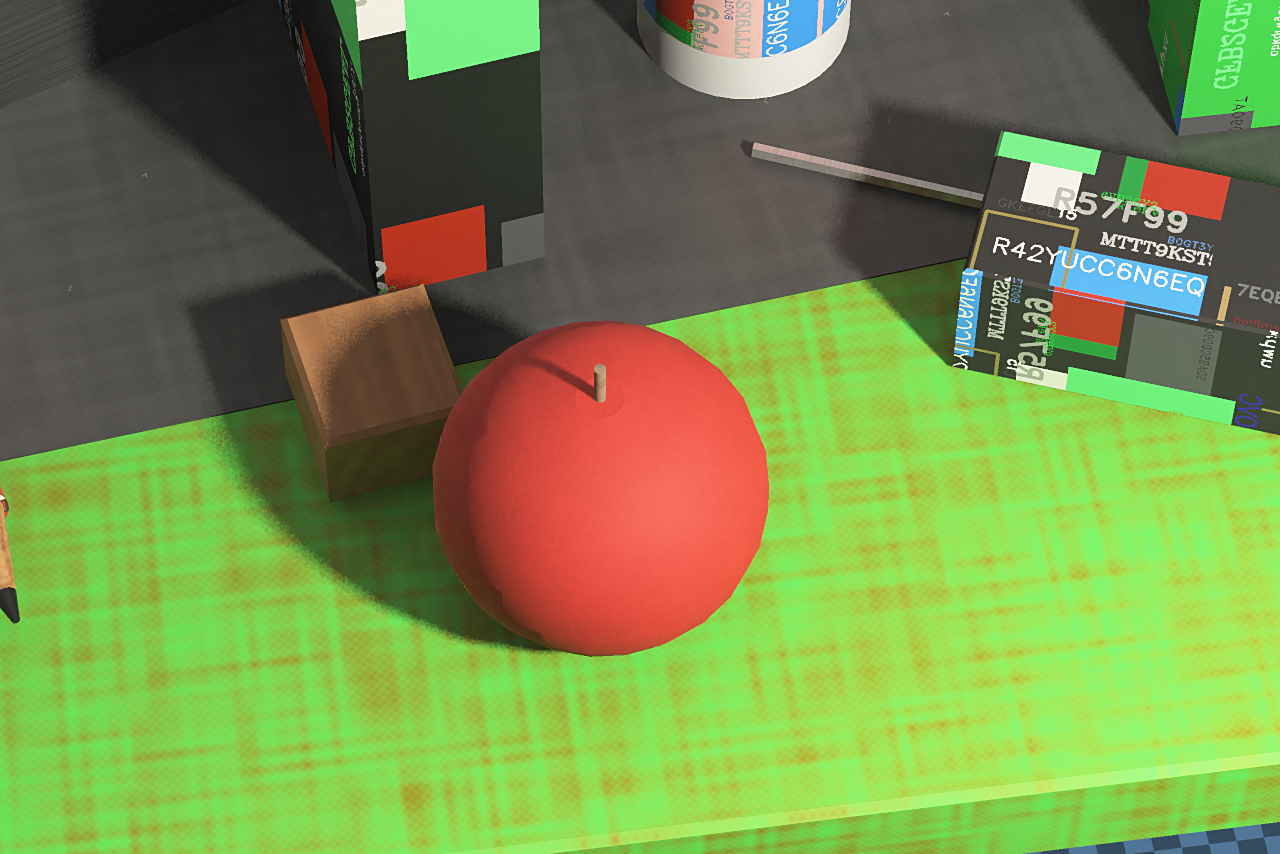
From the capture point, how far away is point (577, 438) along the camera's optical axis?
2.914 ft

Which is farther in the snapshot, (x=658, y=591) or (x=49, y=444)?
(x=49, y=444)

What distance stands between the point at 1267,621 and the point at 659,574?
5.62 inches

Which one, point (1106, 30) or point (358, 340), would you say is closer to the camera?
point (358, 340)

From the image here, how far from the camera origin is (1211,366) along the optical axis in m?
0.954

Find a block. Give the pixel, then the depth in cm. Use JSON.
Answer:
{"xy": [371, 389], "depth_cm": 94.6}

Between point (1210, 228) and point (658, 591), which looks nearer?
point (658, 591)

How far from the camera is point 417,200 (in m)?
0.966

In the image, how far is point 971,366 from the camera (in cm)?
97.7

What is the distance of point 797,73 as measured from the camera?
1022mm

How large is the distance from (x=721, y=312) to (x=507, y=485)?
11.6cm

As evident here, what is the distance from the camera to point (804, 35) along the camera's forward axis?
3.320ft

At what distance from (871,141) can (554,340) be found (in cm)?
14.1

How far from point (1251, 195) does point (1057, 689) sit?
122mm

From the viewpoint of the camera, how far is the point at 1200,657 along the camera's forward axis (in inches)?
36.81

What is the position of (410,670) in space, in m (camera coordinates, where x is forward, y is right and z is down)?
(0.932, -0.050, 0.053)

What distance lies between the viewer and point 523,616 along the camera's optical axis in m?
0.902

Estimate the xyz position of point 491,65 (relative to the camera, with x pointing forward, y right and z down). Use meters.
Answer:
(0.936, -0.032, -0.079)
